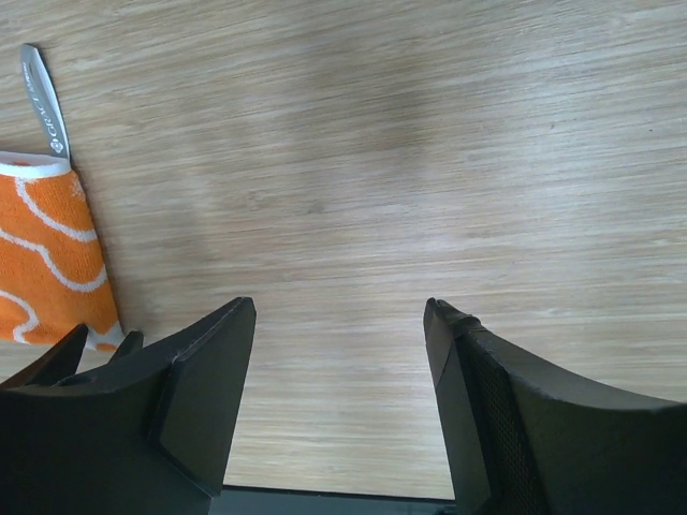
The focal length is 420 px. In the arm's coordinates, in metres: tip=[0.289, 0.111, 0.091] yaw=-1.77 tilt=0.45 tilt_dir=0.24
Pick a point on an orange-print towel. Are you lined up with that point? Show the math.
Orange-print towel: pixel (56, 289)
Spot straight below the gripper: (370, 222)
Offset right in the picture ≈ -0.196 m
Offset up in the picture ≈ -0.055 m
Picture right, in the arm's axes = (cos(yaw), sin(yaw)) = (cos(-1.77), sin(-1.77)) = (-0.198, -0.980)
Picture up, in the arm's axes = (-sin(yaw), cos(yaw)) = (0.980, -0.198)
Move = offset right × picture right + offset up × picture up = -0.196 × (-0.198, -0.980) + (-0.055) × (0.980, -0.198) = (-0.015, 0.203) m
Target = tip + move = (0.289, 0.111) + (-0.015, 0.203) = (0.274, 0.314) m
Length of the move = √((-0.015)² + 0.203²) = 0.204 m
Lined up (within 0.02 m)? 0.204 ≥ 0.02, so no
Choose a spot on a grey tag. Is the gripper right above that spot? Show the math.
Grey tag: pixel (39, 85)
Spot straight below the gripper: (370, 222)
Offset right in the picture ≈ -0.174 m
Offset up in the picture ≈ 0.064 m
Picture right, in the arm's axes = (cos(yaw), sin(yaw)) = (cos(-1.77), sin(-1.77)) = (-0.198, -0.980)
Picture up, in the arm's axes = (-sin(yaw), cos(yaw)) = (0.980, -0.198)
Move = offset right × picture right + offset up × picture up = -0.174 × (-0.198, -0.980) + 0.064 × (0.980, -0.198) = (0.097, 0.158) m
Target = tip + move = (0.289, 0.111) + (0.097, 0.158) = (0.386, 0.269) m
Length of the move = √(0.097² + 0.158²) = 0.185 m
Lined up (within 0.02 m)? 0.185 ≥ 0.02, so no
